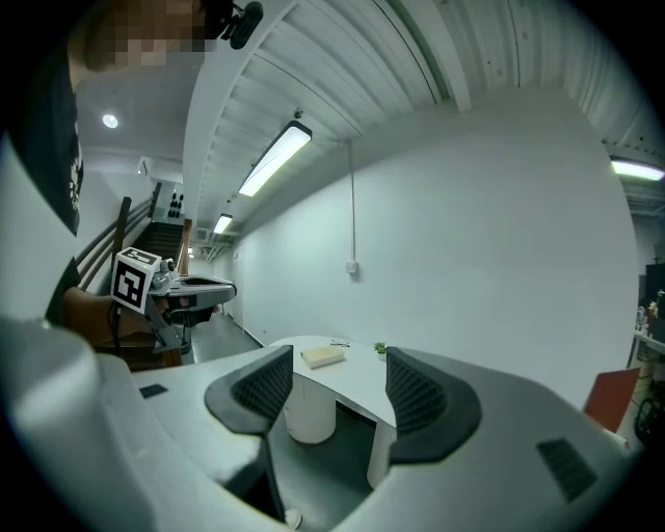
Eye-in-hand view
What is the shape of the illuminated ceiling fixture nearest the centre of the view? A long, narrow rectangle.
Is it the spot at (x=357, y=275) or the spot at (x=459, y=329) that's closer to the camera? Looks like the spot at (x=459, y=329).
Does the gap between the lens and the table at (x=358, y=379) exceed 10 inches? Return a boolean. True
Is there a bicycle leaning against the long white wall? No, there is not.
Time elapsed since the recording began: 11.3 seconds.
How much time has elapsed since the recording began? A total of 11.3 seconds has elapsed since the recording began.
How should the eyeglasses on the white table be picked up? They should be grasped gently by the frame, without pressing on the lenses.
